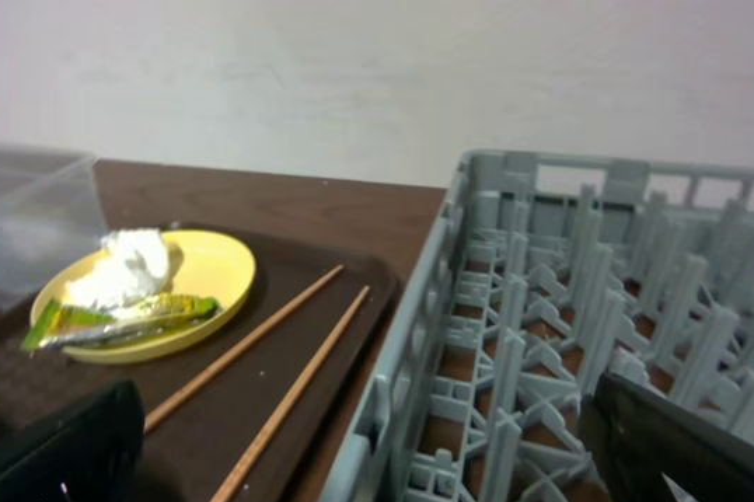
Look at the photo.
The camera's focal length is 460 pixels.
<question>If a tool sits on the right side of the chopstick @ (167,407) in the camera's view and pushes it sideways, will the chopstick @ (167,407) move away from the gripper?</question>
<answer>yes</answer>
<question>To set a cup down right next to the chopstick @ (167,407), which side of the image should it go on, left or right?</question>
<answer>left</answer>
